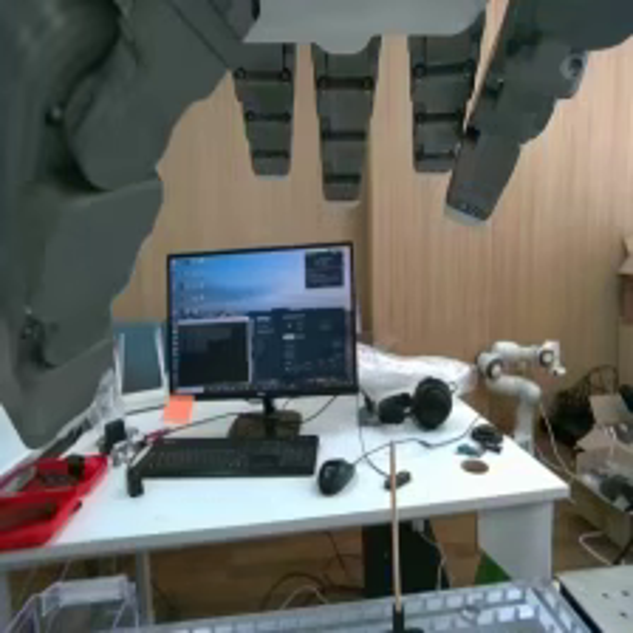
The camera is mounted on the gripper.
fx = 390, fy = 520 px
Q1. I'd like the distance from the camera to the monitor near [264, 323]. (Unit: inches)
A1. 43.5

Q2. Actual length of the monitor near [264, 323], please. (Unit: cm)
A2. 54.0

